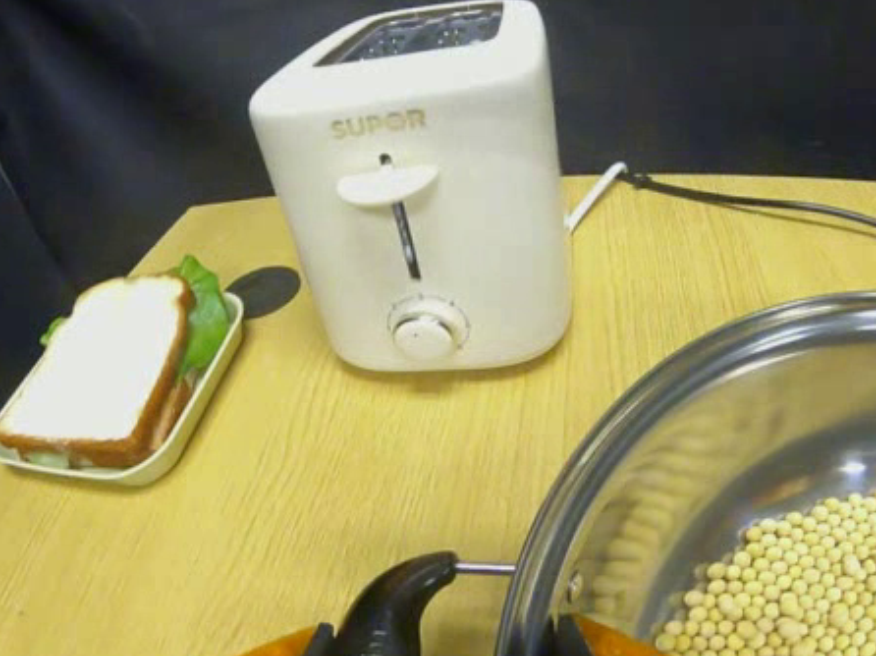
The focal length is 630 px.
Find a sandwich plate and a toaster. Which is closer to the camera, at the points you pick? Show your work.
Sandwich plate: pixel (150, 470), depth: about 26.6 cm
Toaster: pixel (403, 116), depth: about 21.0 cm
Depths: 21.0 < 26.6
Closer: toaster
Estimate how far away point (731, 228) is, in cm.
38.0
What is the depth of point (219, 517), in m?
0.255
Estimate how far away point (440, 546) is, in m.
0.234
